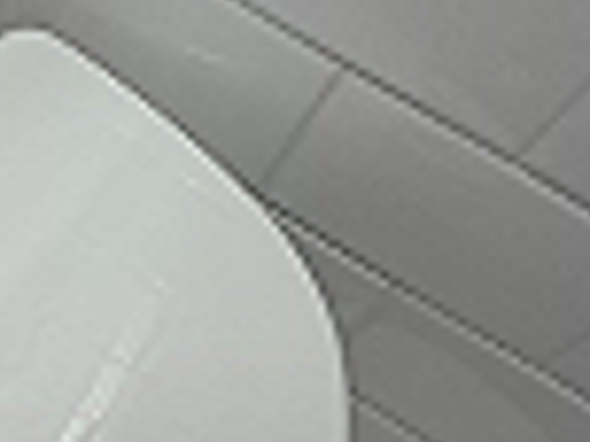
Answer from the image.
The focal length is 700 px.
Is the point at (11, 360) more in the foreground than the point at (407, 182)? yes
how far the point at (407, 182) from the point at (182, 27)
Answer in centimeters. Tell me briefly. About 12.5 centimeters, straight-line.
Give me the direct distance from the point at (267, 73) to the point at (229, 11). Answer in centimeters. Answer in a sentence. It comes to 3.3 centimeters.
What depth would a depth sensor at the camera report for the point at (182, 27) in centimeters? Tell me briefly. Somewhere near 31.8 centimeters.
